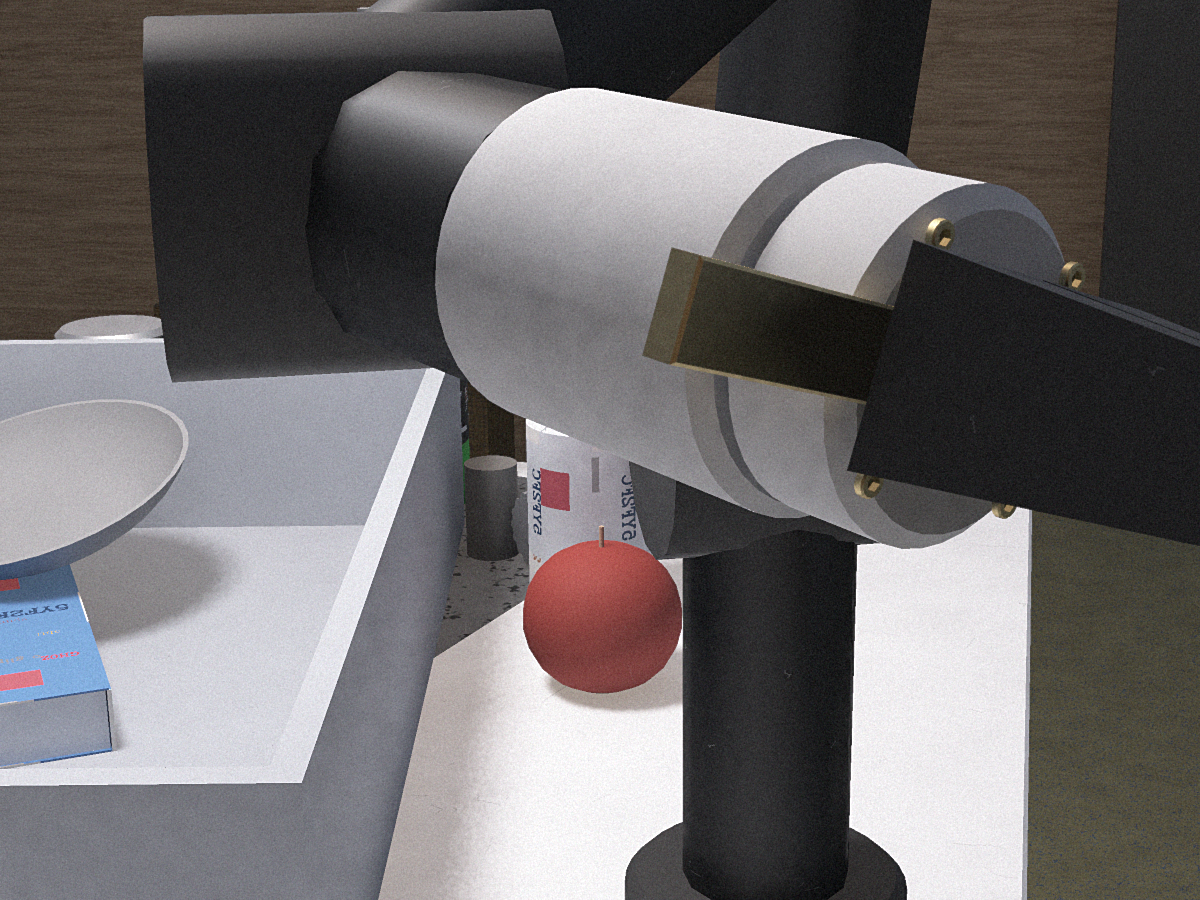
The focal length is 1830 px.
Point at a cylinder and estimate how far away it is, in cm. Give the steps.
Position in the image: (490, 507)
Edge pixels: (490, 456), (492, 560)
Size in the image = √((492 - 490)² + (560 - 456)²) = 104 px
Physical size ≈ 6.1 cm
Distance from the camera = focal length × physical size / size in the image = 1830 × 6.1 / 104 = 107.3 cm
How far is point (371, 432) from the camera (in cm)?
111.4
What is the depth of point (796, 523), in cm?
58.2
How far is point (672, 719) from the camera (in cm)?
85.8
